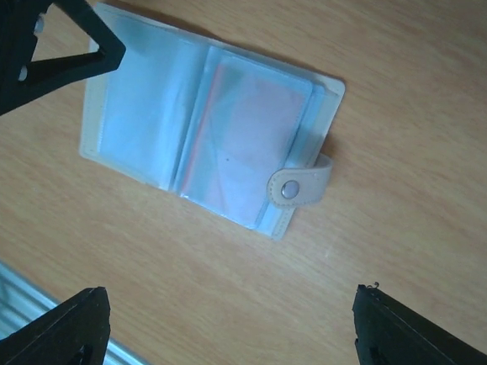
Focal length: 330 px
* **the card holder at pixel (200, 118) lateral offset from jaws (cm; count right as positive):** -2
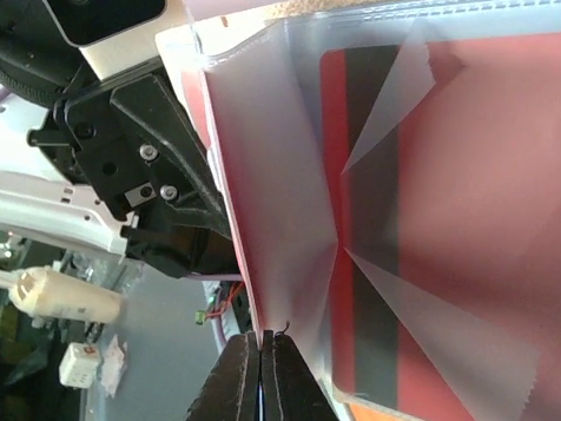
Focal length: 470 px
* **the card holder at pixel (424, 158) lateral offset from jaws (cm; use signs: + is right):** 3
